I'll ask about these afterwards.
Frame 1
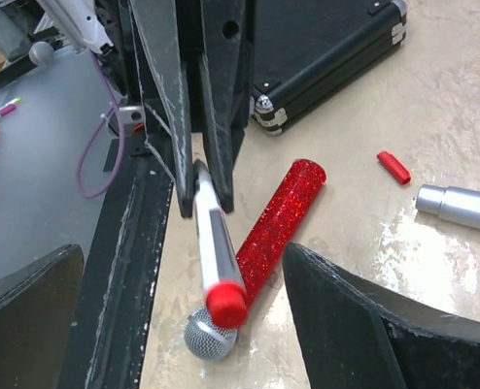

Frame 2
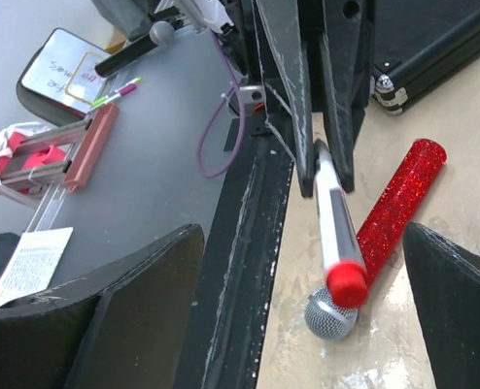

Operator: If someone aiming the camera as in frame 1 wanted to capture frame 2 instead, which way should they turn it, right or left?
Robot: Left
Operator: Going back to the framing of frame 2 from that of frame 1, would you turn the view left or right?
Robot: Left
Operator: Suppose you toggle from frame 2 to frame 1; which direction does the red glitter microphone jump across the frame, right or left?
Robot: Left
